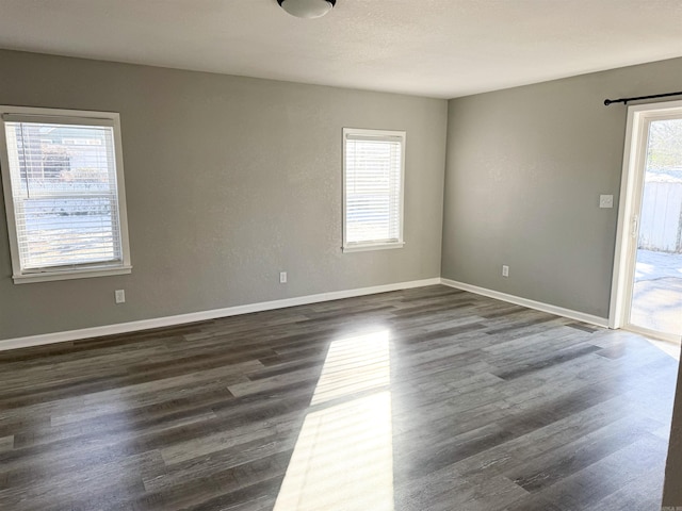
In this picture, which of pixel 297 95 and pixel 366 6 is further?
pixel 297 95

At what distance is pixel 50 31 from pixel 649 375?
506cm

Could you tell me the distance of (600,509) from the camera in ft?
6.62

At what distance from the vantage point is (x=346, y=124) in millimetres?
5379

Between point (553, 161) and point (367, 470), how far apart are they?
3.99 m

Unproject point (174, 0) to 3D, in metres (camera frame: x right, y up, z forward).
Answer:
(-0.98, 1.50, 2.63)

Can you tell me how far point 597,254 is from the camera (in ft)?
15.0

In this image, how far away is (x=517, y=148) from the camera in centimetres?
527

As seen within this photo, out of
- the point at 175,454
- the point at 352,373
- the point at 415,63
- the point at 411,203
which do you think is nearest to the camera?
the point at 175,454

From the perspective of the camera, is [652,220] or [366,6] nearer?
[366,6]

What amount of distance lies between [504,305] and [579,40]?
300 cm

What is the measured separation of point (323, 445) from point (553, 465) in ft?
4.00

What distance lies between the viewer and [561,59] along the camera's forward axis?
3898mm

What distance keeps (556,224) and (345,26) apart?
3.23 metres

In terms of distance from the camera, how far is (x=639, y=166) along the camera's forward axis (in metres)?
4.22

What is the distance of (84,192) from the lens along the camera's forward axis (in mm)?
4062

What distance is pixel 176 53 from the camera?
12.5 ft

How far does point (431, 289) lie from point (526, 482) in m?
4.06

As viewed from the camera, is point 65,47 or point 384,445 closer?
point 384,445

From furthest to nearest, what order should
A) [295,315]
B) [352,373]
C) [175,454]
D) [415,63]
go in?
[295,315]
[415,63]
[352,373]
[175,454]

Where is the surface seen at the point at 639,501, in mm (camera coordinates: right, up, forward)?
(1372, -1132, 2059)

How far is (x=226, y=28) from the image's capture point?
312cm

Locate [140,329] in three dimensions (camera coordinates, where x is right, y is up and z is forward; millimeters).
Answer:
(-1991, -734, 4445)
